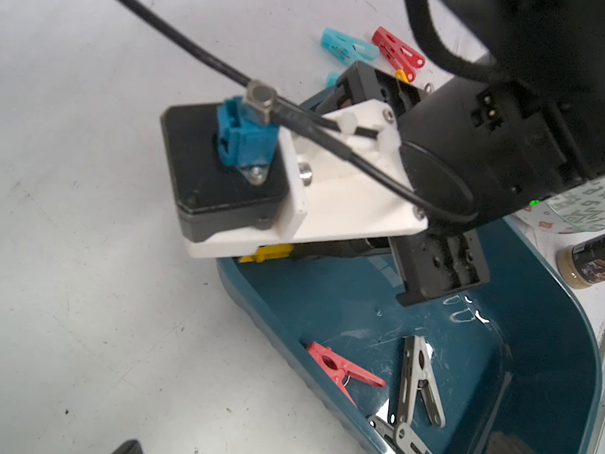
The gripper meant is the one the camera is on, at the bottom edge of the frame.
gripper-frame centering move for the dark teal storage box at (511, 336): 0.157 m to the right / 0.094 m down
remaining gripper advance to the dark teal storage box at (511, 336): 0.154 m
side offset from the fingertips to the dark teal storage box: 0.157 m to the right
